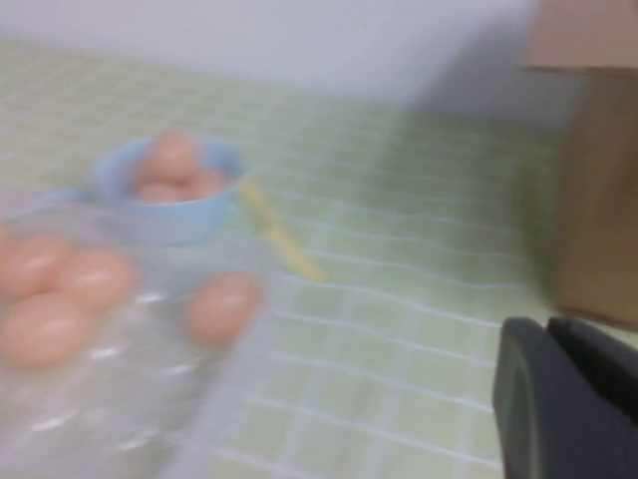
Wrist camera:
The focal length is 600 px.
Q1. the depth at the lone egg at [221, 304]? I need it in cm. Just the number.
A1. 39

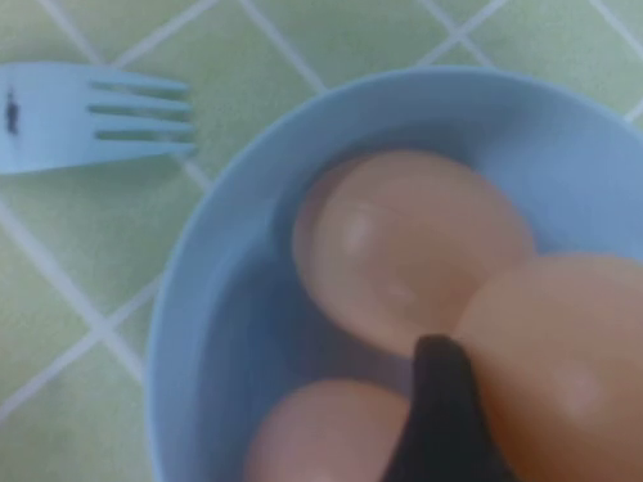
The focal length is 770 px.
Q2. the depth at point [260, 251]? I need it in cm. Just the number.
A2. 18

